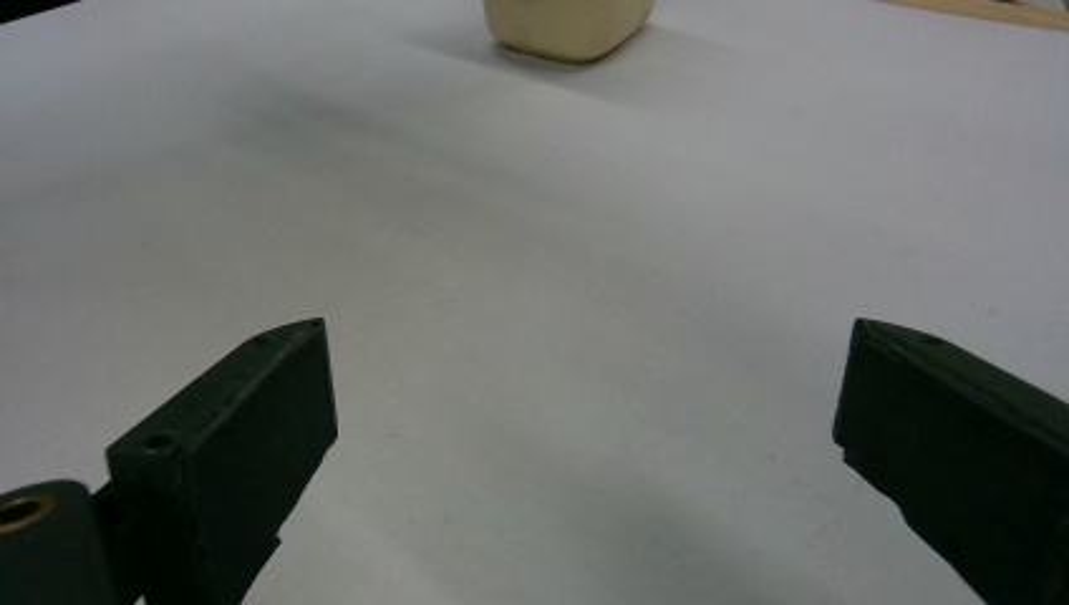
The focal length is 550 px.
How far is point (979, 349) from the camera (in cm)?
16.2
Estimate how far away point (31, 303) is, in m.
0.205
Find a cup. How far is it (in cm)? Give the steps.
Position in the image: (568, 28)
Edge pixels: (490, 31), (639, 31)
Apparent span = 639 - 490 = 149 px
True span ≈ 8.4 cm
Distance from the camera = focal length · true span / apparent span = 550 · 8.4 / 149 = 31.0 cm
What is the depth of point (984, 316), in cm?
17.0
